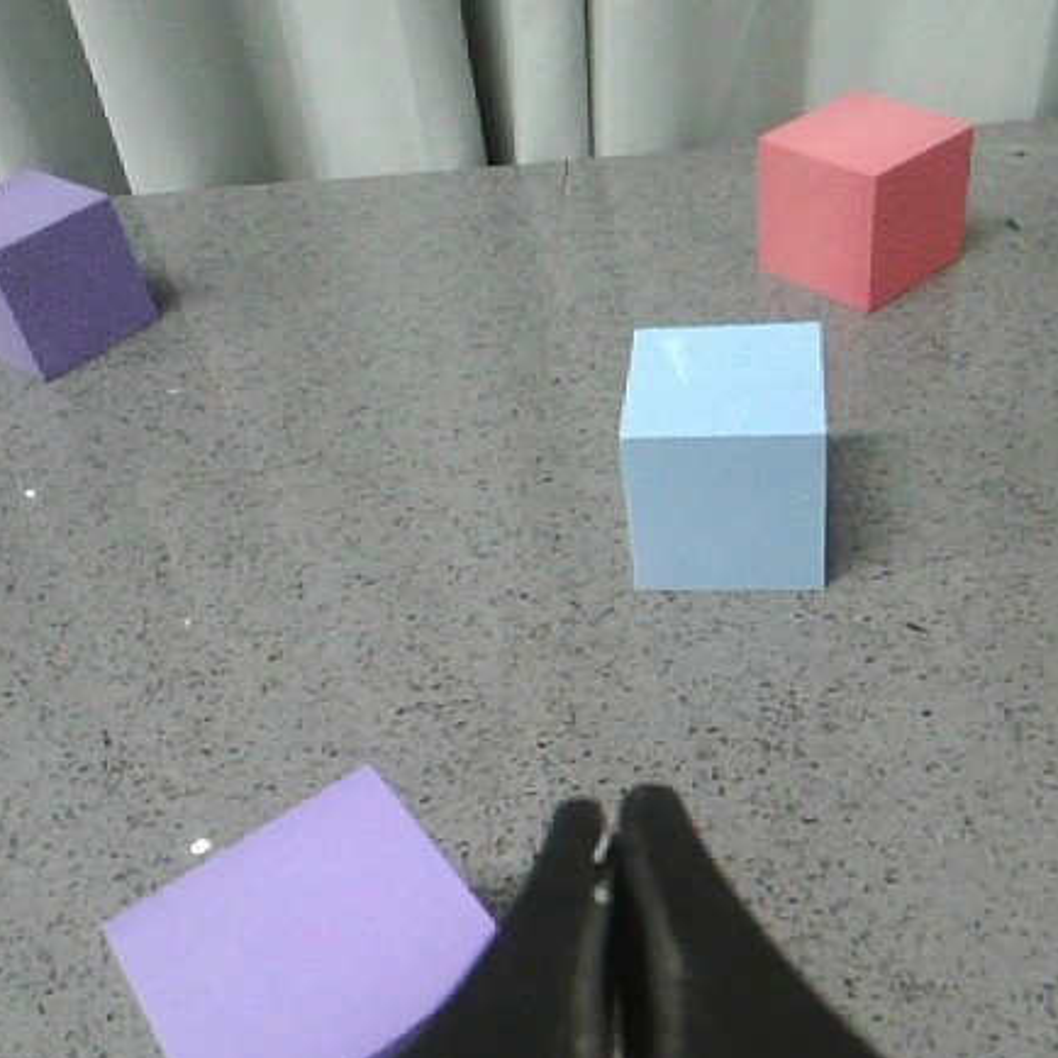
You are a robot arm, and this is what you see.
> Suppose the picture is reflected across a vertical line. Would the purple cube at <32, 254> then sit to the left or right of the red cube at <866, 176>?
right
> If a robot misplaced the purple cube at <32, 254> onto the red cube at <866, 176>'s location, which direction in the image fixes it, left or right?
left
